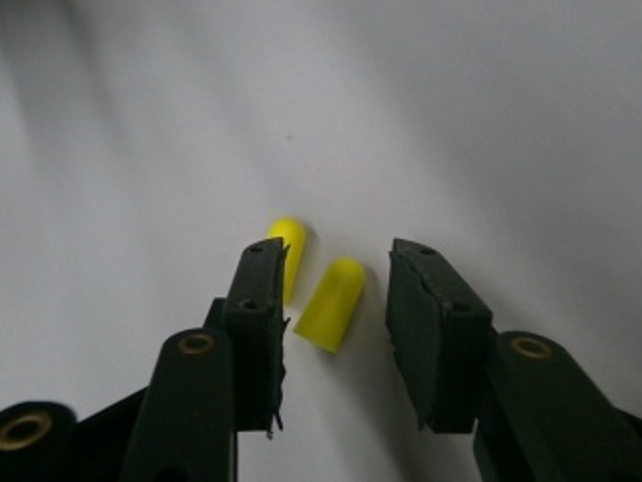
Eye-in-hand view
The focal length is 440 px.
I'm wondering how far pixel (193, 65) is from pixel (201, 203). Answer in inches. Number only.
2.4
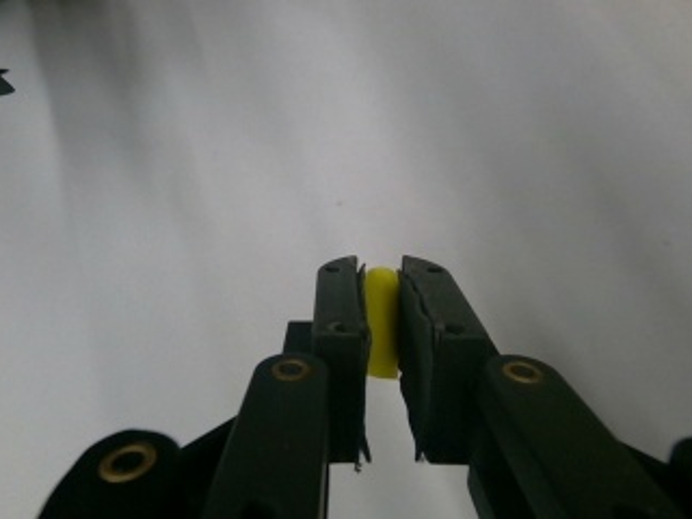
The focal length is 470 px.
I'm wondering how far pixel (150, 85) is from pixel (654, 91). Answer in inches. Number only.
7.7
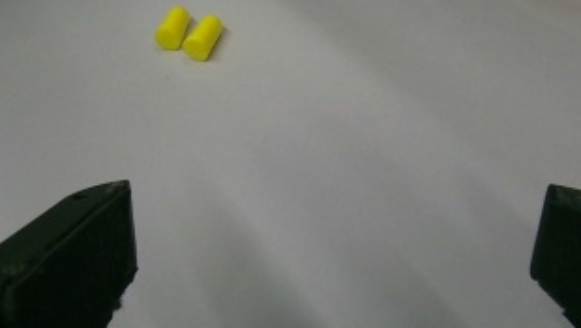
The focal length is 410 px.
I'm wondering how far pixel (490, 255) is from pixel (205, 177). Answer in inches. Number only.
4.1
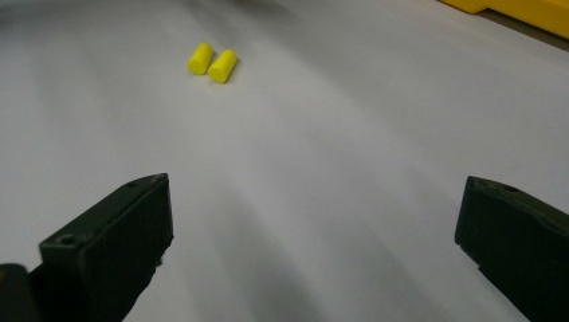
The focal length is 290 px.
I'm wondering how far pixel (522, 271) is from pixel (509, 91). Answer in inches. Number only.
5.3
